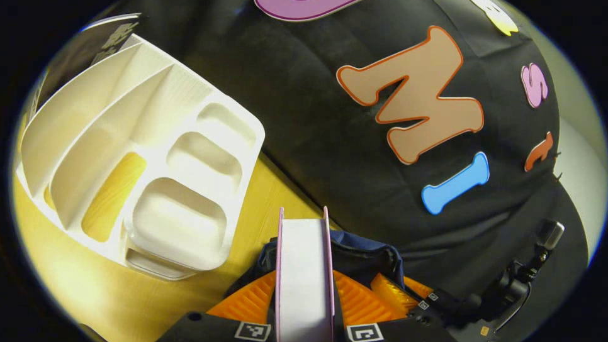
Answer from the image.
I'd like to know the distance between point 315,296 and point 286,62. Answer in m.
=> 0.450 m.
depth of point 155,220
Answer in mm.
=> 140 mm.
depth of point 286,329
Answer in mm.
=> 76 mm.
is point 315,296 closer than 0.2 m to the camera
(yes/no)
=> Yes.
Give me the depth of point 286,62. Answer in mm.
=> 377 mm.
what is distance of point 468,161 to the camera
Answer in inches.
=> 18.1 in.
